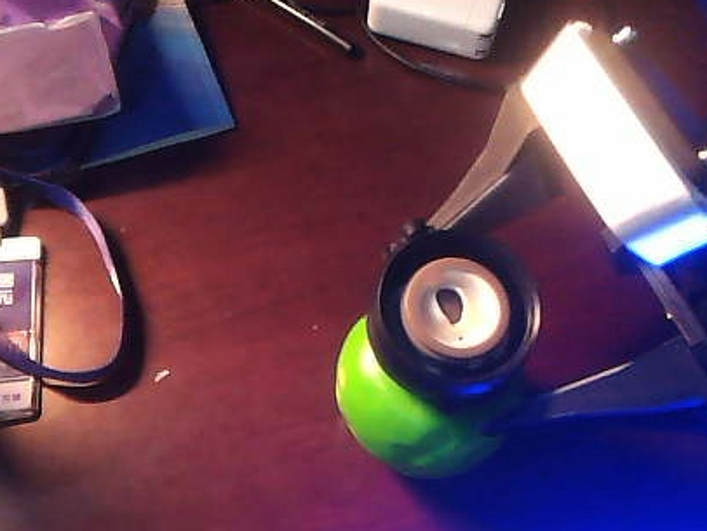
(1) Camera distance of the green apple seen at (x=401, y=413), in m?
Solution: 0.312 metres
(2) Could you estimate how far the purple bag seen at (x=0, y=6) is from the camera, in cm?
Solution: 39.1 centimetres
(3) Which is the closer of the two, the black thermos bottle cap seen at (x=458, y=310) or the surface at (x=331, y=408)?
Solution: the black thermos bottle cap seen at (x=458, y=310)
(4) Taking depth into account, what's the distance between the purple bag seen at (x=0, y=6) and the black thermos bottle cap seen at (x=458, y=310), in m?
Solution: 0.274 metres
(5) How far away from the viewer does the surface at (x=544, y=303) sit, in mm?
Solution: 425 millimetres
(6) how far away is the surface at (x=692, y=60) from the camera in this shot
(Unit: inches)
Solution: 20.5 inches
